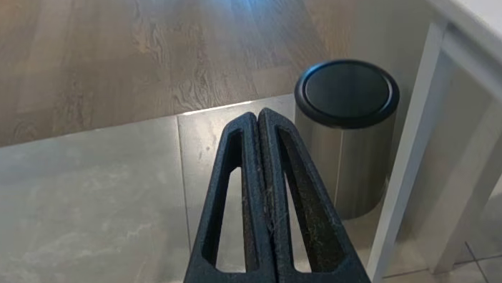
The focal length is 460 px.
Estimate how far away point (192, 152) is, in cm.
126.3
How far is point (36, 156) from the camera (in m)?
1.32
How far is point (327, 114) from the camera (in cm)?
89.9
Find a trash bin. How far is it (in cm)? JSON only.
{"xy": [348, 94], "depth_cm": 92.5}
